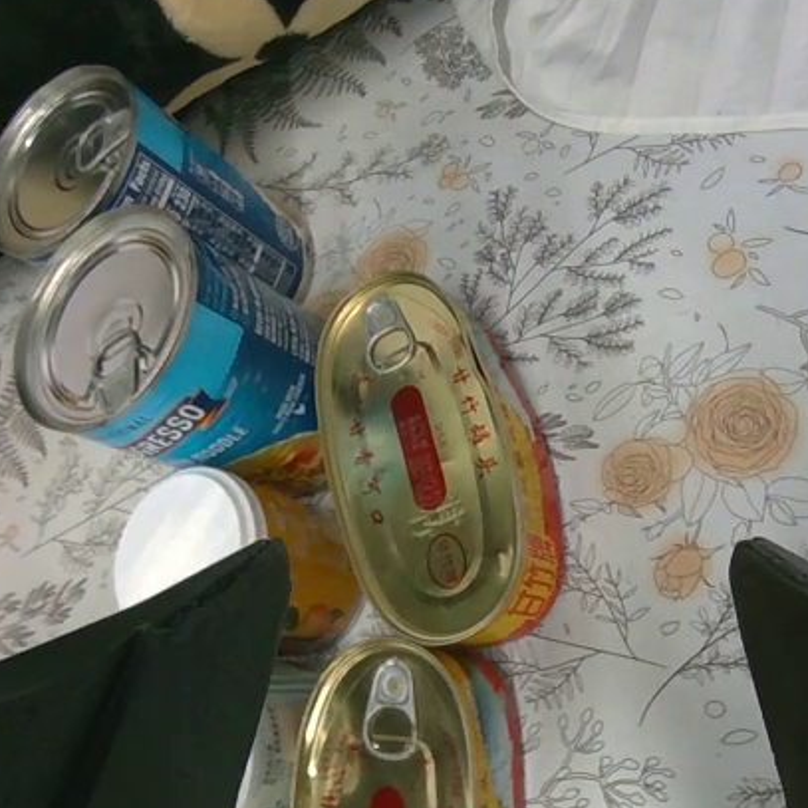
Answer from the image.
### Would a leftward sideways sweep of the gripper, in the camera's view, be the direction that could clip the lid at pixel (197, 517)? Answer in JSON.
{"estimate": "yes"}

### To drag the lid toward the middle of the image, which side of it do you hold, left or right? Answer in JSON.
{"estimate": "right"}

